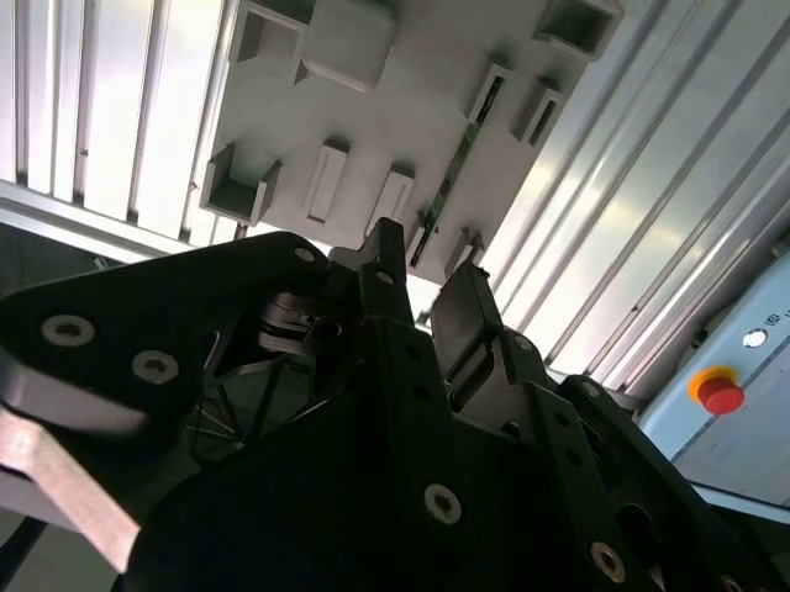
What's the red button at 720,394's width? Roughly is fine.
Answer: 3 cm.
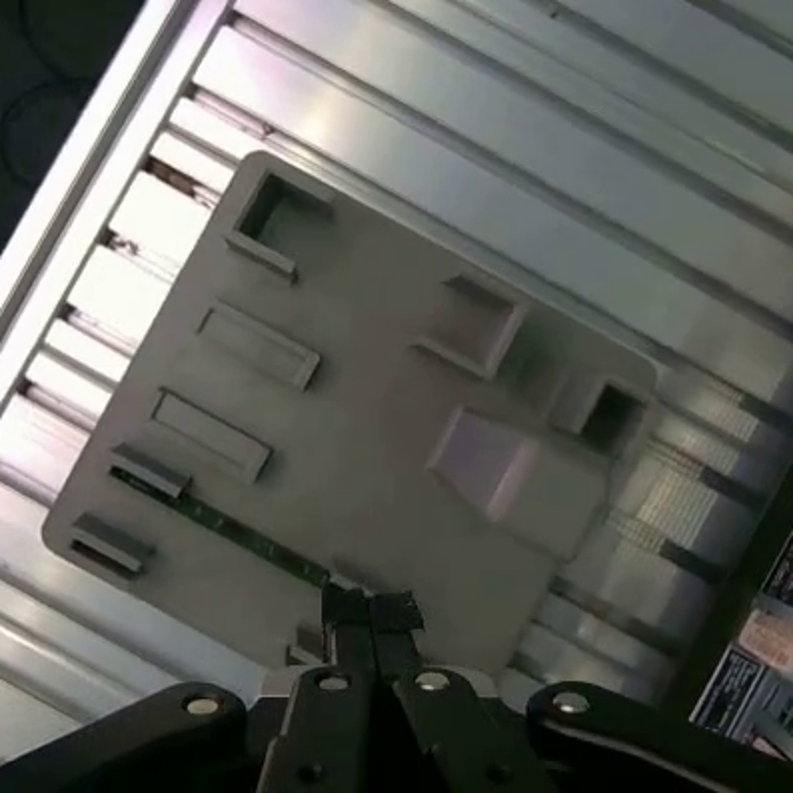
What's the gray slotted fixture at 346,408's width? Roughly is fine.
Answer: 22 cm.
